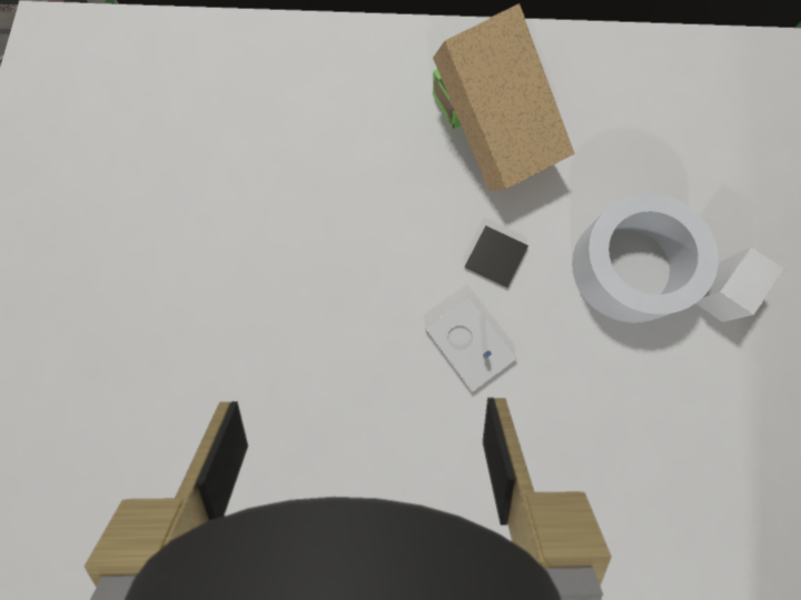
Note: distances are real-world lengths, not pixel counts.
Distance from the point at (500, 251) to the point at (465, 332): 87mm
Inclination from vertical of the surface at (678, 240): 0 deg
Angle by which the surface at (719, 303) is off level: 90 deg
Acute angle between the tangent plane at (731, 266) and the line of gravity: 1 deg
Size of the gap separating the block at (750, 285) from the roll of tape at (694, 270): 10mm
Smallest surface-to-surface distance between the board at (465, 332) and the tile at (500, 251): 26mm
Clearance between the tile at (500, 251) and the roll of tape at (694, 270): 44mm
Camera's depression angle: 78 deg
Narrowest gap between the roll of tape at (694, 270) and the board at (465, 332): 89mm
